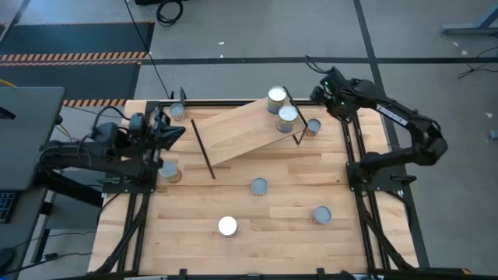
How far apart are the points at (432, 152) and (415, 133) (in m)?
0.065
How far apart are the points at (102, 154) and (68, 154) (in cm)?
11.9
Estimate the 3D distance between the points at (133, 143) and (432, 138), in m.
0.822
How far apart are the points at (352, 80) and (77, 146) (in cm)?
86.6
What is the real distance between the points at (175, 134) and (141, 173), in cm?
35.1
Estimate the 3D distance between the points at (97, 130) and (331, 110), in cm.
74.5
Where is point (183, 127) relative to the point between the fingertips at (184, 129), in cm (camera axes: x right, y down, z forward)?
-0.4, -0.4, -0.2
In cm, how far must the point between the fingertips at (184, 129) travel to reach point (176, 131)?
2.3
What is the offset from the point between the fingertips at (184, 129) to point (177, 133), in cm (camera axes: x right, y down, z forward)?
-2.0, 1.1, -0.5
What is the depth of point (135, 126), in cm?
63.1
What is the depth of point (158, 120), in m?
0.728
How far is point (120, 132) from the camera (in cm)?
66.2
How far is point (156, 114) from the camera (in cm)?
71.2
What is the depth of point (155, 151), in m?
0.663
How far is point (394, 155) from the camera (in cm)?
79.2
